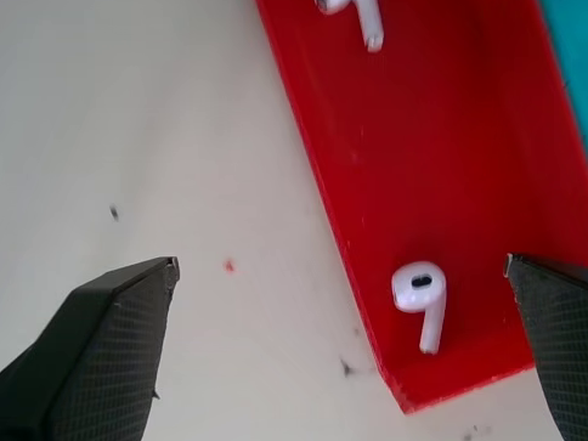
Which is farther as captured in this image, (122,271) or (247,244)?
(247,244)

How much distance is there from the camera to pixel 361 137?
18.7 centimetres

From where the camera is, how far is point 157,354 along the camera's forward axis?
3.67 inches

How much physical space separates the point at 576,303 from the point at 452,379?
104 mm

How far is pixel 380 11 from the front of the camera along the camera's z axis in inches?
7.38

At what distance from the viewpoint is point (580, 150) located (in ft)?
0.51

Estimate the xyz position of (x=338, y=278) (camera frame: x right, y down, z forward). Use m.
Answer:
(0.017, 0.023, 0.188)

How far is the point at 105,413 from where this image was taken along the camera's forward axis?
0.07m

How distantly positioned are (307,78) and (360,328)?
0.10 m

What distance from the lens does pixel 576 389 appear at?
7.4 centimetres

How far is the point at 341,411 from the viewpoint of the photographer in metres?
0.19

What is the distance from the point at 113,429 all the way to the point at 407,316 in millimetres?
133

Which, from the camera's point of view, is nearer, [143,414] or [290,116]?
[143,414]

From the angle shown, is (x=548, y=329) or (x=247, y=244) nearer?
(x=548, y=329)

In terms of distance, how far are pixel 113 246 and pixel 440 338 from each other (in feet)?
0.43

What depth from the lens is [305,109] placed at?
188 millimetres

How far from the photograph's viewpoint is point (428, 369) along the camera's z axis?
0.579ft

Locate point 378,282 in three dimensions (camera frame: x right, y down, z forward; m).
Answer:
(0.033, 0.024, 0.185)

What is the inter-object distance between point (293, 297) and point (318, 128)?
0.220 ft

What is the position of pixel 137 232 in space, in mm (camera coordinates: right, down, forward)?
(-61, 5, 191)

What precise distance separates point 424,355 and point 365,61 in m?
0.12
